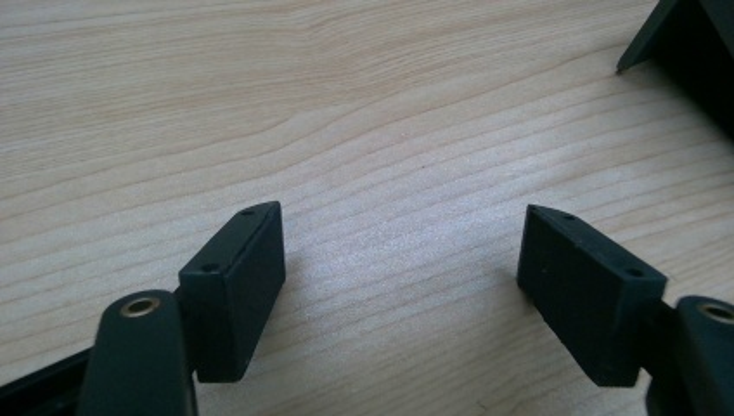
* **point 568,333 distance to camera:** 8 centimetres
* **point 516,385 depth value:** 10 centimetres
* **more distant of point 203,167 / point 142,30:** point 142,30
* **point 625,73 depth beyond point 44,279:** 4 centimetres
